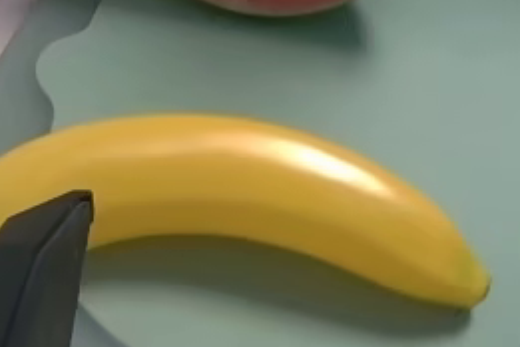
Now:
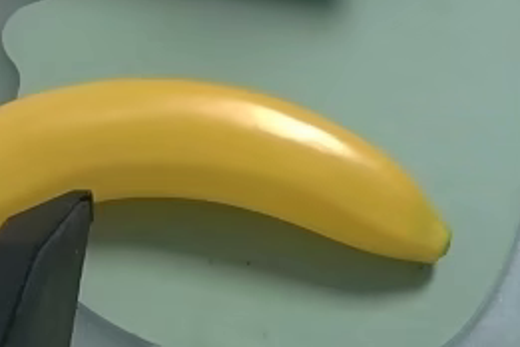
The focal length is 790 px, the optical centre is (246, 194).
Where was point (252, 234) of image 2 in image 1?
[289, 274]
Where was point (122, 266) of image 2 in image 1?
[162, 303]
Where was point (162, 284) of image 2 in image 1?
[200, 322]
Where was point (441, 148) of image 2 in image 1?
[471, 194]
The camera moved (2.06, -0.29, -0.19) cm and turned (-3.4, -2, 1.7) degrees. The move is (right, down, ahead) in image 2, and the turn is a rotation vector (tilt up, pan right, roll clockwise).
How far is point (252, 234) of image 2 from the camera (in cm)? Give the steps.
In image 1: (289, 274)
Lens distortion: small
Without the rotation = (289, 274) rotated by (3.4, 2, -1.7) degrees = (318, 225)
Shift in x = 318 − 252 = 66 px
Pixels from centre = 318 − 246 = 72 px
Depth = (focal length × move right − pixels from centre × move ahead) / shift = (790 × 2.06 − 72 × (-0.19)) / 66 = (1627.4 − (-13.68)) / 66 = 1641.08 / 66 = 24.9 cm
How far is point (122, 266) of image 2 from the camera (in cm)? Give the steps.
In image 1: (162, 303)
Lens distortion: small
Without the rotation = (162, 303) rotated by (3.4, 2, -1.7) degrees = (193, 257)
Shift in x = 193 − 122 = 71 px
Pixels from centre = 193 − 246 = -53 px
Depth = (focal length × move right − pixels from centre × move ahead) / shift = (790 × 2.06 − (-53) × (-0.19)) / 71 = (1627.4 − 10.07) / 71 = 1617.33 / 71 = 22.8 cm
